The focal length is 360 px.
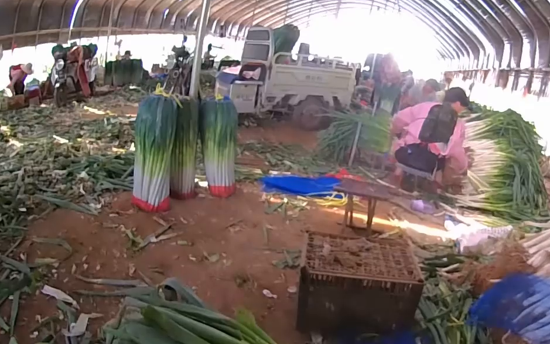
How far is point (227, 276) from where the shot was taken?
160.3 cm

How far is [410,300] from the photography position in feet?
4.12

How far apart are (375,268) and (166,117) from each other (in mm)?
1337

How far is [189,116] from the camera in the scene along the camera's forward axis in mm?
2168

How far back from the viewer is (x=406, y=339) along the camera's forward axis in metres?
1.21

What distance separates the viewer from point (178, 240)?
1847mm

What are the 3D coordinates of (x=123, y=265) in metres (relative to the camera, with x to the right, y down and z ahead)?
(-0.745, 0.392, 1.570)

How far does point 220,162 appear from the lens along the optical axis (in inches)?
92.62

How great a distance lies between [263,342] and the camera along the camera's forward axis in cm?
71.0

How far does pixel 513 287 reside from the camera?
965 millimetres

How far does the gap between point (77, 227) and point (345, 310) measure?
4.771ft

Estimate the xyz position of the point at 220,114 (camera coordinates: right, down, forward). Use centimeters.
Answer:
(-35.8, -36.3, 225.8)

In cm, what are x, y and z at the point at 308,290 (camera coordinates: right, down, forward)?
(11.4, 43.5, 128.2)

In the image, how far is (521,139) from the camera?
2.82m

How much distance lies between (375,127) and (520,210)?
4.946ft
